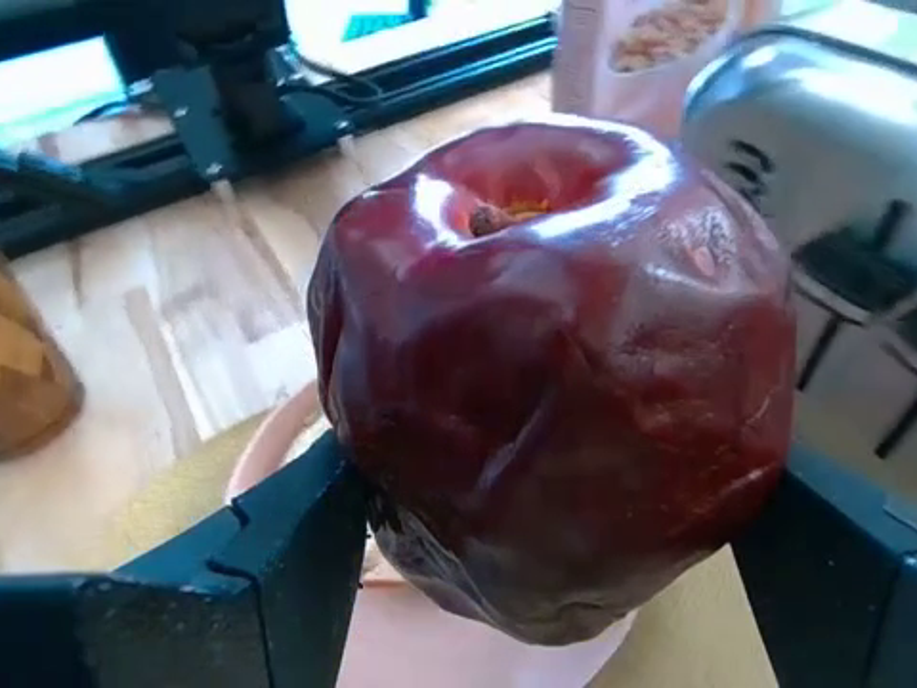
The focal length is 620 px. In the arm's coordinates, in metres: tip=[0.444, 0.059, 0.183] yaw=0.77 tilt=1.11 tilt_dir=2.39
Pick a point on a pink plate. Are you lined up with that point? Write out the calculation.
Pink plate: at (417, 646)
Where the gripper would land if lowered straight down: (541, 452)
Error right in the picture ≈ -0.055 m
Error up in the picture ≈ 0.021 m (as if seen from straight overhead; perspective puts the point's pixel below the landing spot)
Picture right, in the arm's axes = (cos(yaw), sin(yaw)) = (cos(0.77), sin(0.77)) = (0.718, 0.696)
Picture up, in the arm's axes = (-sin(yaw), cos(yaw)) = (-0.696, 0.718)
Move = error right × picture right + error up × picture up = -0.055 × (0.718, 0.696) + 0.021 × (-0.696, 0.718) = (-0.054, -0.023) m
New position = tip + move = (0.444, 0.059) + (-0.054, -0.023) = (0.390, 0.036) m
Length of the move = √((-0.054)² + (-0.023)²) = 0.059 m
Lined up (within 0.02 m)? 0.059 ≥ 0.02, so no
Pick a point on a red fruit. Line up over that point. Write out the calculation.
Red fruit: at (553, 312)
Where the gripper would land if lowered straight down: (541, 452)
Error right in the picture ≈ 0.002 m
Error up in the picture ≈ -0.016 m (as if seen from straight overhead; perspective puts the point's pixel above the landing spot)
Picture right, in the arm's axes = (cos(yaw), sin(yaw)) = (cos(0.77), sin(0.77)) = (0.718, 0.696)
Picture up, in the arm's axes = (-sin(yaw), cos(yaw)) = (-0.696, 0.718)
Move = error right × picture right + error up × picture up = 0.002 × (0.718, 0.696) + (-0.016) × (-0.696, 0.718) = (0.013, -0.010) m
New position = tip + move = (0.444, 0.059) + (0.013, -0.010) = (0.457, 0.049) m
Length of the move = √(0.013² + (-0.010)²) = 0.016 m
Lined up already (within 0.02 m)? 0.016 < 0.02, so yes
